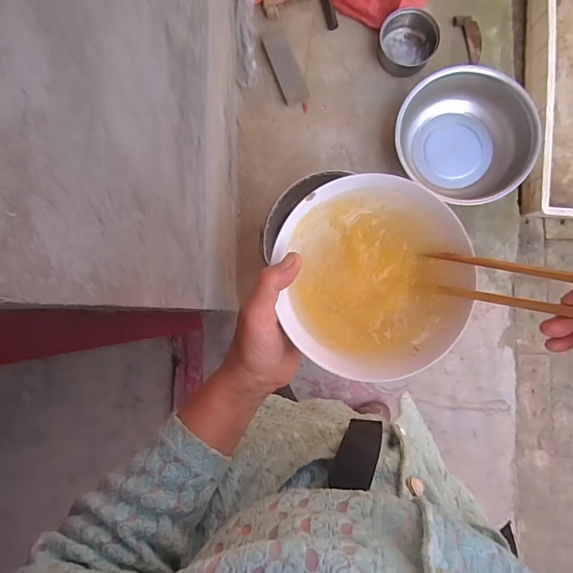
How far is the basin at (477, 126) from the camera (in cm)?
116.1
